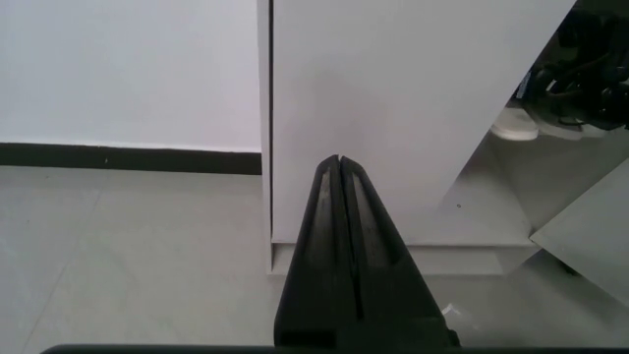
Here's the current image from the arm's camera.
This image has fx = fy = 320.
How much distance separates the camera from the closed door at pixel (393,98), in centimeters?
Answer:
25.9 centimeters
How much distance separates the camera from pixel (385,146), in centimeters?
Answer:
29.9 centimeters
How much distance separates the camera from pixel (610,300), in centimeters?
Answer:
55.4 centimeters
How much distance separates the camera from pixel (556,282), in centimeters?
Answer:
56.4 centimeters
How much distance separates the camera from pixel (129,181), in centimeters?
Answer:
60.3 centimeters
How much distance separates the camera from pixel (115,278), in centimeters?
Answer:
49.6 centimeters
